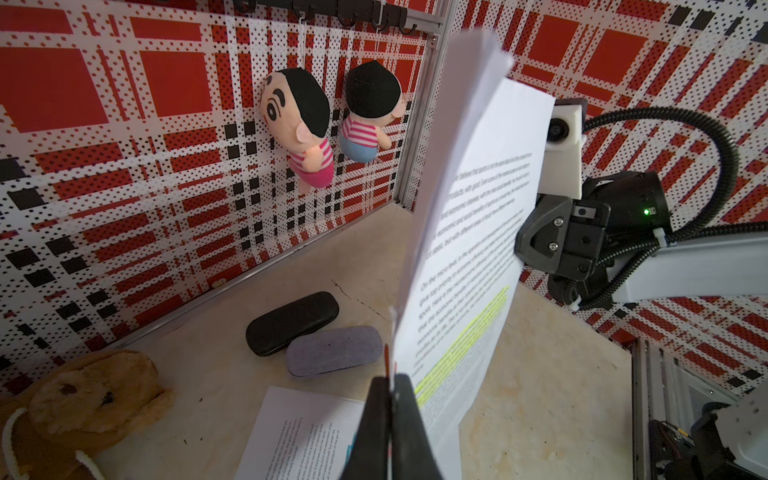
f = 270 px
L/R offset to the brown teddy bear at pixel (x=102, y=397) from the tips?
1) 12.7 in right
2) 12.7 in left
2
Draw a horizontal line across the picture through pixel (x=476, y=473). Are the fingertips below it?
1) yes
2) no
2
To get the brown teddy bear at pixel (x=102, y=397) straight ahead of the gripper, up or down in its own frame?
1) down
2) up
1
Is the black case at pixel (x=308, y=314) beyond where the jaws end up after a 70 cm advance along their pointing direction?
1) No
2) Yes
1
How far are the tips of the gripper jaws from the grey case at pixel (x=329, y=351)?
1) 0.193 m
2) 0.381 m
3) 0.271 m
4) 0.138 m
2
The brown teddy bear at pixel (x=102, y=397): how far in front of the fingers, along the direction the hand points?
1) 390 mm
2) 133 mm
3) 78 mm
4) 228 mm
2
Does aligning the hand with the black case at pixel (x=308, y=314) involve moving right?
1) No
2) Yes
1
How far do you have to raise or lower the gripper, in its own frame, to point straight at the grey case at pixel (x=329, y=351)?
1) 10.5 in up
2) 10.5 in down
2
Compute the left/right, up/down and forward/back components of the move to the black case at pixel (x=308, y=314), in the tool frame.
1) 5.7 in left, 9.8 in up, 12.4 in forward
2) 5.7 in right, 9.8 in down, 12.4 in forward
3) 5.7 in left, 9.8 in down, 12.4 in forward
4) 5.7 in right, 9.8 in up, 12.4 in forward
3
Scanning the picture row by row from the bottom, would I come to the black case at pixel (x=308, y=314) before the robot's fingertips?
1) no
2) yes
1
